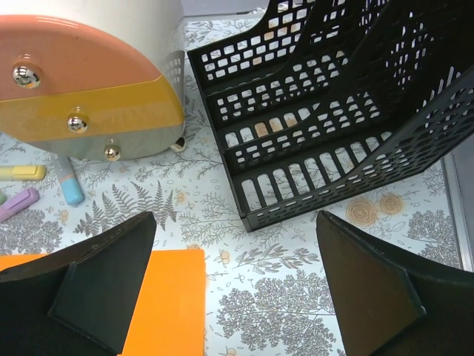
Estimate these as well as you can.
If someone wants to set a spoon beside the metal knob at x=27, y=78 on the same side as the gripper, which side, left or right, in the camera's view should they use?
=> right
If someone wants the gripper to touch the metal knob, which way, left or right, should they move it in the camera's view?
=> left
